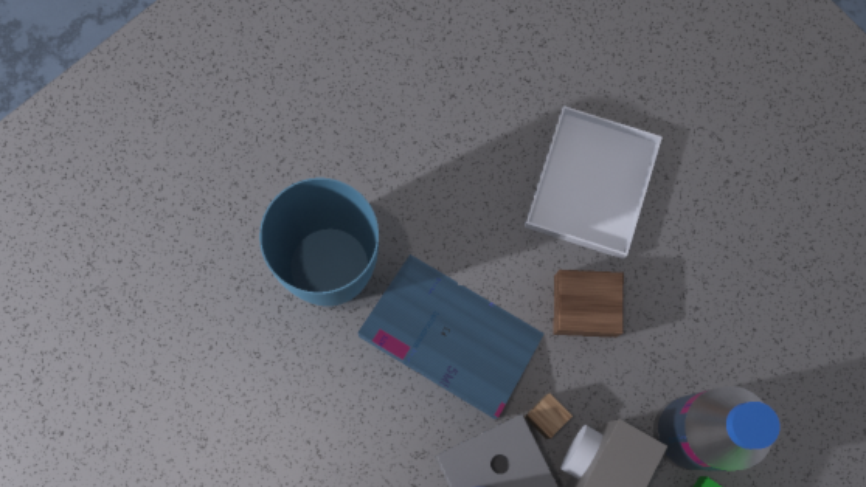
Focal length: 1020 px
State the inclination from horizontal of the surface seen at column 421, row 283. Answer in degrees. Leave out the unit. 20
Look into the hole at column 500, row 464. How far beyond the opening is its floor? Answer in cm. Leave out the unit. 2
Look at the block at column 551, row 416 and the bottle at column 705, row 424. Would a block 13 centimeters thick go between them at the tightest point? nope
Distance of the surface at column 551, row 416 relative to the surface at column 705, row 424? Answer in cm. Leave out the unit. 13
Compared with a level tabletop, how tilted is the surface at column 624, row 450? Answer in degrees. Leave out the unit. 0
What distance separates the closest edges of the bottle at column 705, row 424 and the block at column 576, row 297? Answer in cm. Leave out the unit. 6
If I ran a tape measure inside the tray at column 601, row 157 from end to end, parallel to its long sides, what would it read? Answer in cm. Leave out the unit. 10
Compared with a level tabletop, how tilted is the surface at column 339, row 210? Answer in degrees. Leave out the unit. 84
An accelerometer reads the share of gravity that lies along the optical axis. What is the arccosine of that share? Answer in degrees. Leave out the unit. 13
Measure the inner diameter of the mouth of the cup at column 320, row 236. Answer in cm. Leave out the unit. 8
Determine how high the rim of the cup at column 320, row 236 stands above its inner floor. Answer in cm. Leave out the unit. 11
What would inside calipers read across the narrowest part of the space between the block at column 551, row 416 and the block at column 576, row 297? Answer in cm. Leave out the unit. 5
